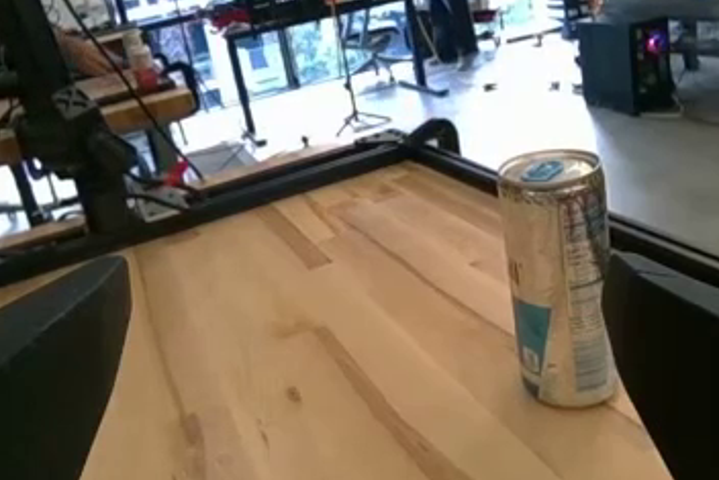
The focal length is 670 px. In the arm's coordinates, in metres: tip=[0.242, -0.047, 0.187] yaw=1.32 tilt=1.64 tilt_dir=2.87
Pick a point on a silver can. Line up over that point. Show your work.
Silver can: at (552, 180)
Where the gripper would land: below the image
Error right in the image ~ 0.095 m
Error up in the image ~ 0.213 m
Image right, in the arm's axes = (cos(yaw), sin(yaw)) = (cos(1.32), sin(1.32)) = (0.248, 0.969)
Image up, in the arm's axes = (-sin(yaw), cos(yaw)) = (-0.969, 0.248)
Move = error right * image right + error up * image up = 0.095 * (0.248, 0.969) + 0.213 * (-0.969, 0.248) = (-0.183, 0.145) m
Target = tip + move = (0.242, -0.047) + (-0.183, 0.145) = (0.059, 0.098) m
Distance to move = sqrt((-0.183)**2 + 0.145**2) = 0.233 m
Already lined up (within 0.02 m)? 0.233 >= 0.02, so no
